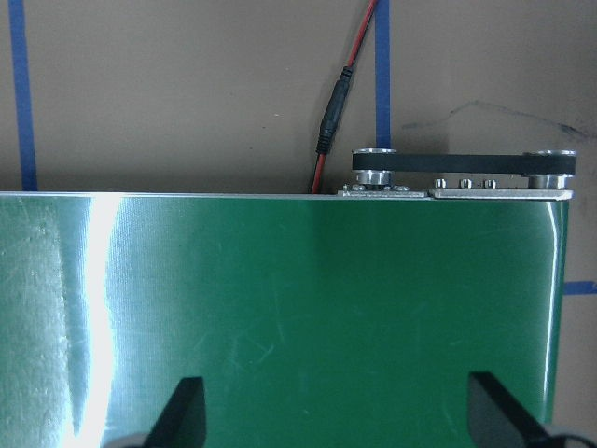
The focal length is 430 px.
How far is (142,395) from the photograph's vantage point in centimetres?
24.4

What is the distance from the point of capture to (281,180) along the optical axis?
297 millimetres

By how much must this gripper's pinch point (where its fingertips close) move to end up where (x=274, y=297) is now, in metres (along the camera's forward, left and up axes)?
(0.081, 0.027, 0.018)

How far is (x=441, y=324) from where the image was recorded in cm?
24.4

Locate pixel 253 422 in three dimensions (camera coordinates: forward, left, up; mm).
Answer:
(247, 29, -115)

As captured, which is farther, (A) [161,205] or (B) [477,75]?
(B) [477,75]

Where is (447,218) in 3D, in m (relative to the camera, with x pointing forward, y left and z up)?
(0.235, -0.078, 0.001)

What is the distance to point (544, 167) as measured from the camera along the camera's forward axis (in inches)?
9.17

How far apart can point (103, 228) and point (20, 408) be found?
11.6 cm

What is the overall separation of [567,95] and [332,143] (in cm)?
16.8

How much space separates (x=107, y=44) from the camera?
0.28 meters

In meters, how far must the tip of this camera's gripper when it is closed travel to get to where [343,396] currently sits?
0.10

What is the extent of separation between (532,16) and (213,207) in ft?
0.82

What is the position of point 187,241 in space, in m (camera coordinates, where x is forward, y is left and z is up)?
(0.235, 0.064, -0.011)

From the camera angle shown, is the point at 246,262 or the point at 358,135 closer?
the point at 246,262

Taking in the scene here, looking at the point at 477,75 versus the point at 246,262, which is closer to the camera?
the point at 246,262

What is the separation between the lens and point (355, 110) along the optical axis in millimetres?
295

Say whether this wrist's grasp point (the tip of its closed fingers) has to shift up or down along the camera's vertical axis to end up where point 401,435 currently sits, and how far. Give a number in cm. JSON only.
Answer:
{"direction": "down", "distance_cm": 6.4}

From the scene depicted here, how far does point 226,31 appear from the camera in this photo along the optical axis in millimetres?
286

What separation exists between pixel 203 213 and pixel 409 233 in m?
0.11

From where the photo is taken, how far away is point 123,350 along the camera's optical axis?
0.791 feet

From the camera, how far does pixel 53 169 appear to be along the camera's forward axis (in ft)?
0.95

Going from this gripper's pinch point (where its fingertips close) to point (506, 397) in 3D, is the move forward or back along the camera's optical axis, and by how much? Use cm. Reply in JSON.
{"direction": "back", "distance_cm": 3.5}

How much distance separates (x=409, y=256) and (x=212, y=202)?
112 millimetres

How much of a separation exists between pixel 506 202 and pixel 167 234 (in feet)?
0.61
